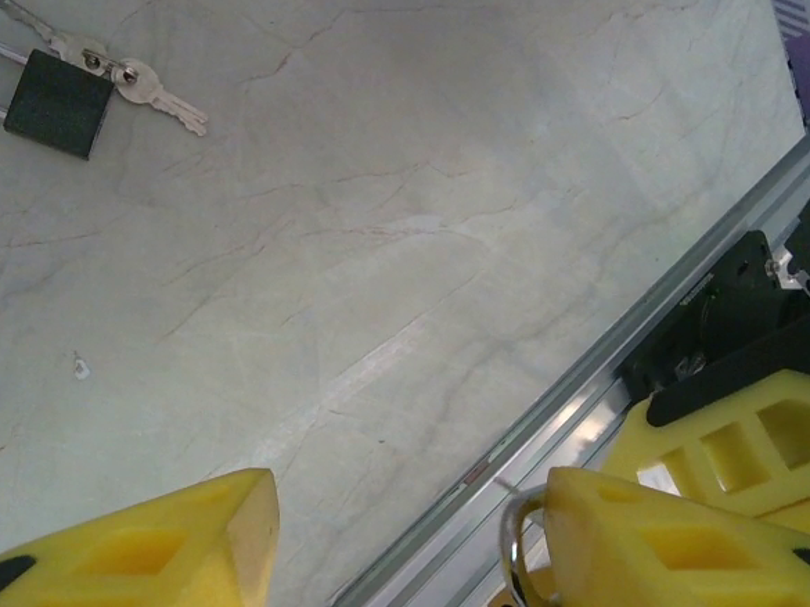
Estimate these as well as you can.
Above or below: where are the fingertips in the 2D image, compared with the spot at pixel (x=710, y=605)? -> Above
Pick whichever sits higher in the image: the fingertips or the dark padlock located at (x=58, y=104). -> The dark padlock located at (x=58, y=104)
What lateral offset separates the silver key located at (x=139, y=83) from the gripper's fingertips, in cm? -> 11.0cm to the left
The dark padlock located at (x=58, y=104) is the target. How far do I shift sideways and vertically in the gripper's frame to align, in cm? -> 12.9cm to the left, 4.7cm up
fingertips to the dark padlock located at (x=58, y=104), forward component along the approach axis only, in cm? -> About 14.2cm
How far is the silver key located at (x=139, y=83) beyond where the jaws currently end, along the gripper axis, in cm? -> About 16.9cm
